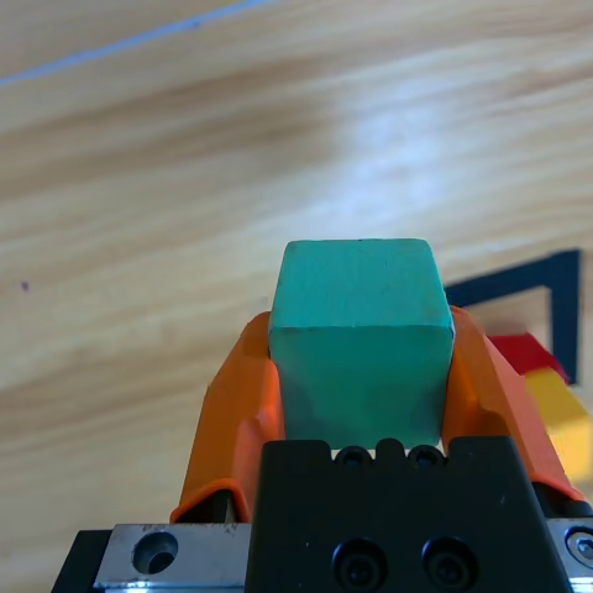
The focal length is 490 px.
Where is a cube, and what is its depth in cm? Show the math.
Position in the image: (361, 340)
Endpoints: (269, 343), (452, 343)
Apparent size = 452 - 269 = 183 px
Physical size ≈ 4.1 cm
Distance from the camera = focal length × physical size / apparent size = 490 × 4.1 / 183 = 11.0 cm
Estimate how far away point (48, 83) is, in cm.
20.4
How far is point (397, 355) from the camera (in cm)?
11.2
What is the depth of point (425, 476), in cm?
7.4
